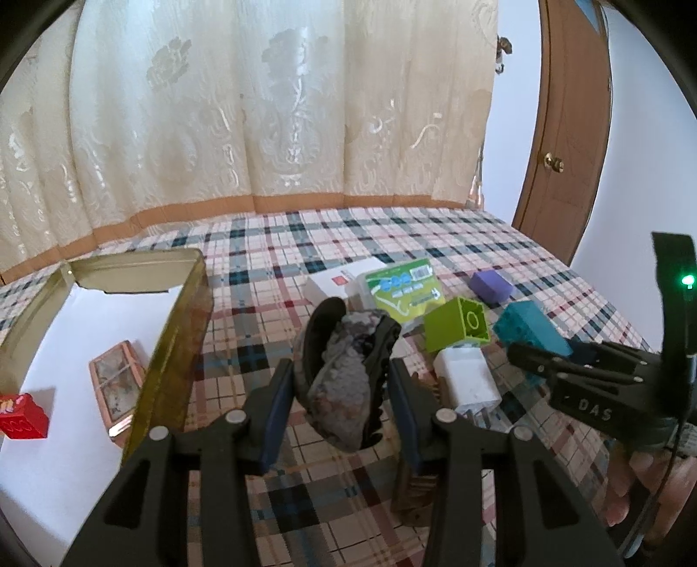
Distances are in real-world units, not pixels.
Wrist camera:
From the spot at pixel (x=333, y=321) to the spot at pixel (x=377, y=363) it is 27 millimeters.
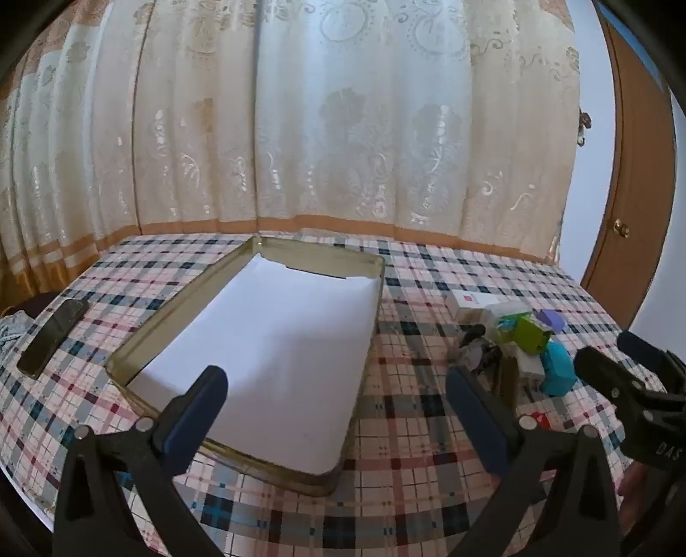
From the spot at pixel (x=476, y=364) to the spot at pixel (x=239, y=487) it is 228 millimeters.
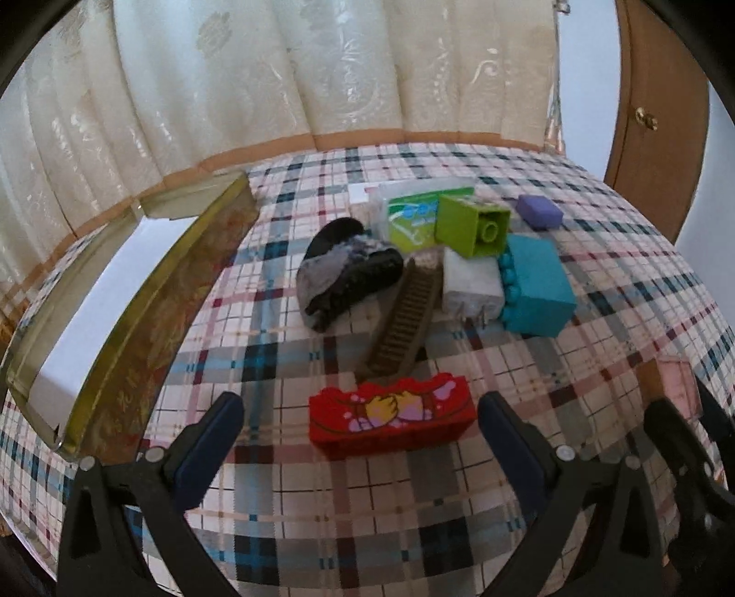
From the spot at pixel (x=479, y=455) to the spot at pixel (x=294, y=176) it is 373 millimeters.
